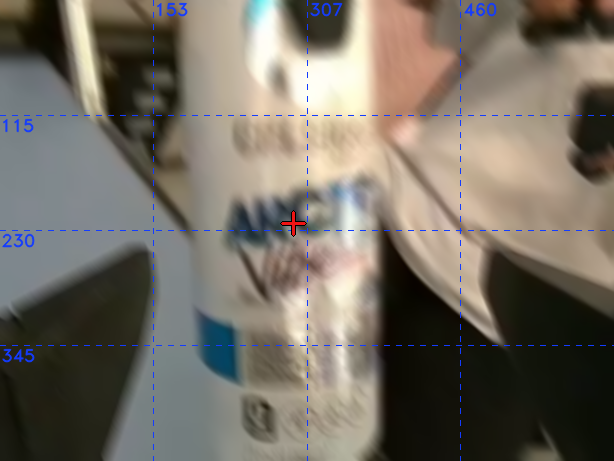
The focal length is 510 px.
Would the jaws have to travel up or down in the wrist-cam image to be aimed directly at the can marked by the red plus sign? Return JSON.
{"value": "up"}

